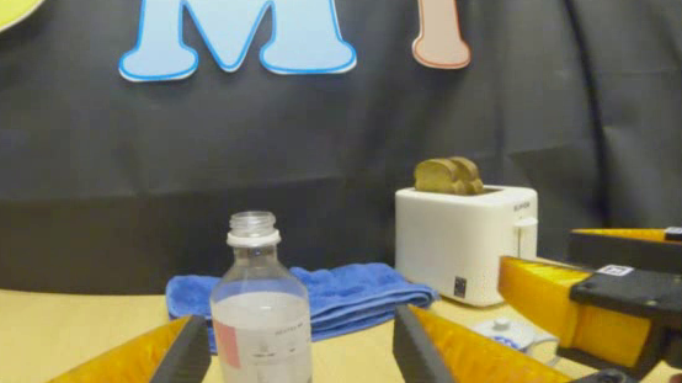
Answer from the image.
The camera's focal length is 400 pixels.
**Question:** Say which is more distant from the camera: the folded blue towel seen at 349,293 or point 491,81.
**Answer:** Point 491,81

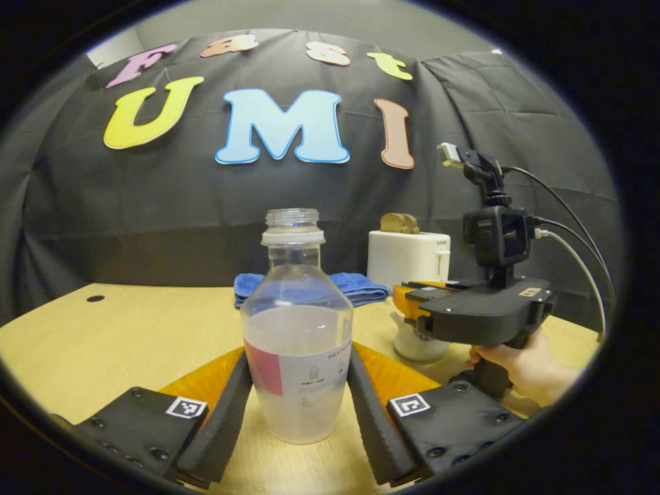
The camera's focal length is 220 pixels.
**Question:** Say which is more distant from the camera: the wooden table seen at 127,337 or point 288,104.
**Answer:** Point 288,104

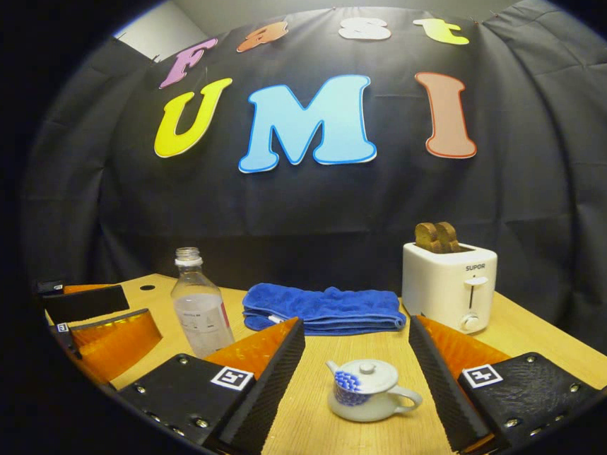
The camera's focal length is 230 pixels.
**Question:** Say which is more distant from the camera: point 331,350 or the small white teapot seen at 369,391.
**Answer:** Point 331,350

